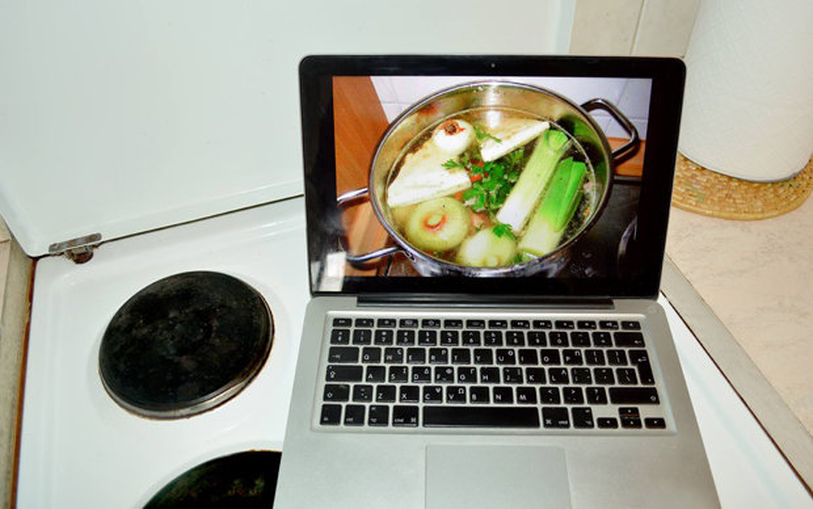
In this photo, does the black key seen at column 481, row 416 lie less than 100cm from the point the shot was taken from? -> Yep.
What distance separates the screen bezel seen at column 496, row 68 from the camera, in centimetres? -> About 59.7cm from the camera.
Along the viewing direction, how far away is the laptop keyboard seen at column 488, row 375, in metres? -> That's 0.584m.
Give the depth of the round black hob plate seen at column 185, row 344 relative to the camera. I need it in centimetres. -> Its depth is about 62.5cm.
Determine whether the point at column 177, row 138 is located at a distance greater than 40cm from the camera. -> Yep.
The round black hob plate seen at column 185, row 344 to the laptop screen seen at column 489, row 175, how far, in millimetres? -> 305mm
